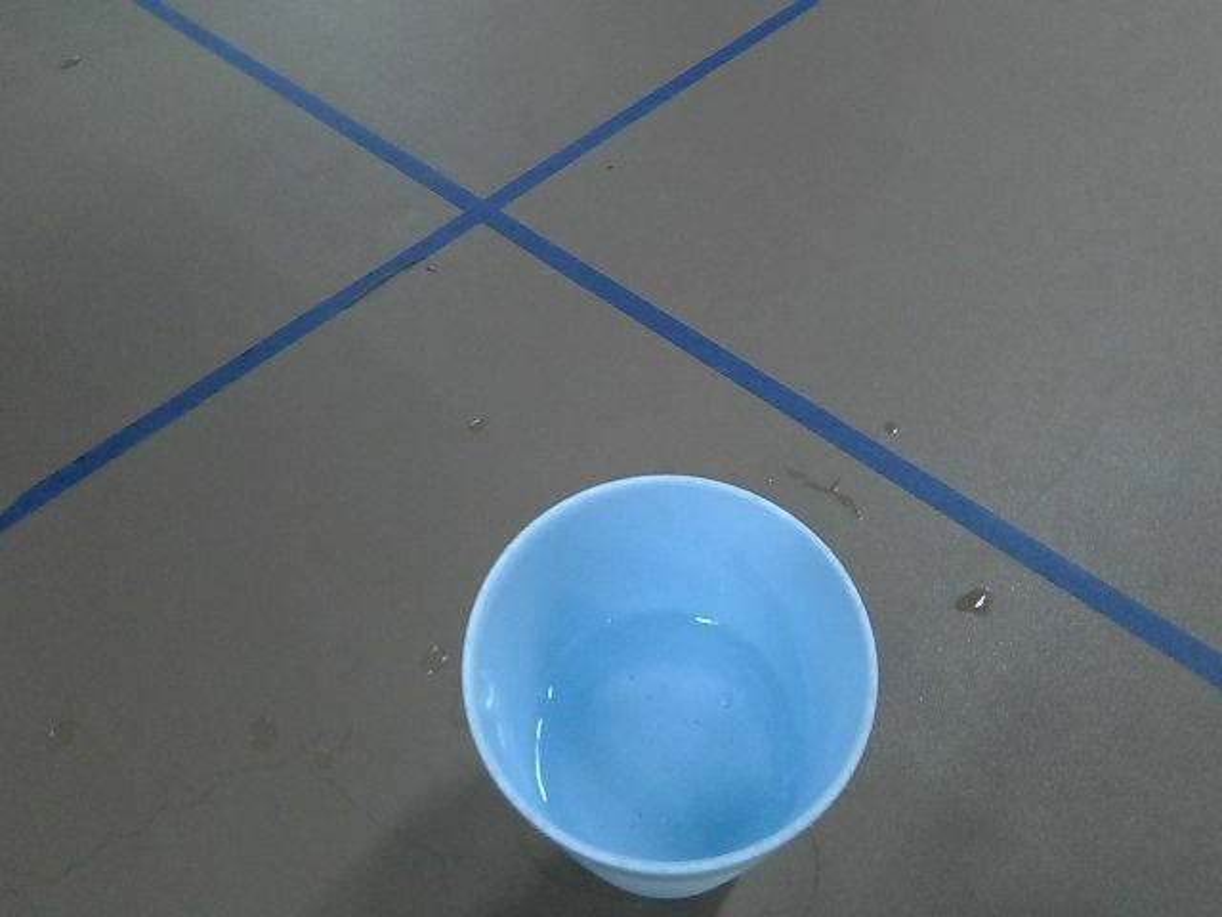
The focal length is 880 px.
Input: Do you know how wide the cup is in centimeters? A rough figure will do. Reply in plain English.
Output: roughly 8 centimetres
